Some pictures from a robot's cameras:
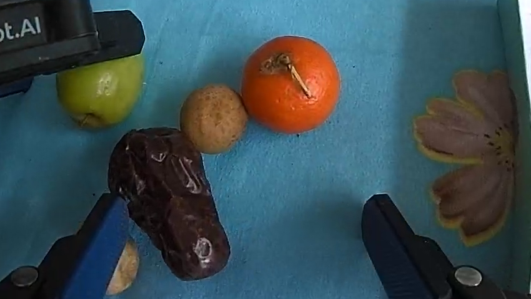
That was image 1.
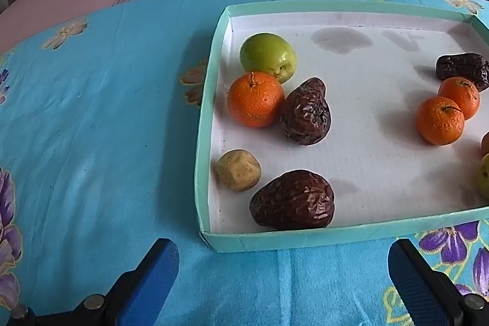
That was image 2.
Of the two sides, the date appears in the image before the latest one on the left.
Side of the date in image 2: right.
